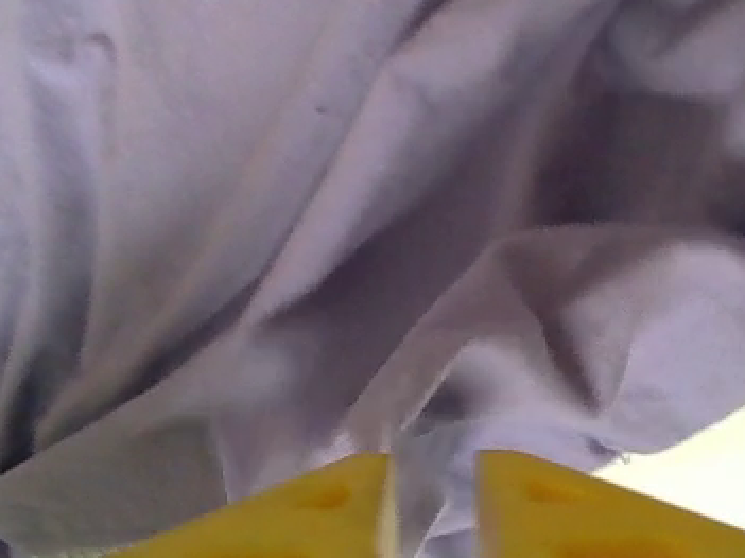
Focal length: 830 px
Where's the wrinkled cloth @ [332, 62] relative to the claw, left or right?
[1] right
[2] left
[2]
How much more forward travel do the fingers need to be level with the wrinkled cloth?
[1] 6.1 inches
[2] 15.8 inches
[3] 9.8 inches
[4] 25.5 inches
[1]
